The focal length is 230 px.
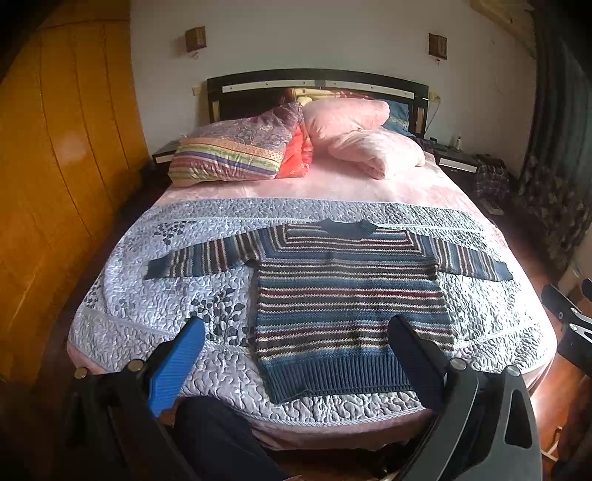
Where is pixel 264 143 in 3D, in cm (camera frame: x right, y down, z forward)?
(-14.2, -47.5, 91.7)

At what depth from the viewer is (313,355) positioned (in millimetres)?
457

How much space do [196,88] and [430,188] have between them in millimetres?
2036

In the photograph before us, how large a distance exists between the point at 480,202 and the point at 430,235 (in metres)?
1.551

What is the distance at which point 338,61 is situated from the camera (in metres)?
1.336

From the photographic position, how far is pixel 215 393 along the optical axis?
1.281 ft

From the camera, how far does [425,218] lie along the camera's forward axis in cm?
81.7

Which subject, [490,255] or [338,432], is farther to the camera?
[490,255]

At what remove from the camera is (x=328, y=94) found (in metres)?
1.109

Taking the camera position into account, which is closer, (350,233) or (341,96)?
(350,233)

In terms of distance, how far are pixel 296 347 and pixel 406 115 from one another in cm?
190.7

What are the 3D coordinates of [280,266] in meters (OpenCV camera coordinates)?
(-0.046, 0.045, 0.642)

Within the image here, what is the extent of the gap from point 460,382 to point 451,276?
26.43 inches

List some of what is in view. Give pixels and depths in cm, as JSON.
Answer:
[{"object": "headboard", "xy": [318, 80], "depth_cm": 144.6}, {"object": "sweater", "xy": [348, 303], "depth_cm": 54.6}, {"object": "quilt", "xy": [155, 303], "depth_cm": 55.3}]

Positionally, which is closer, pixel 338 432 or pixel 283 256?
pixel 338 432

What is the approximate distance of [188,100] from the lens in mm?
1581

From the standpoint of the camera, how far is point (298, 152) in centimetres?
107.4

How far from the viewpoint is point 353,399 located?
0.377 metres
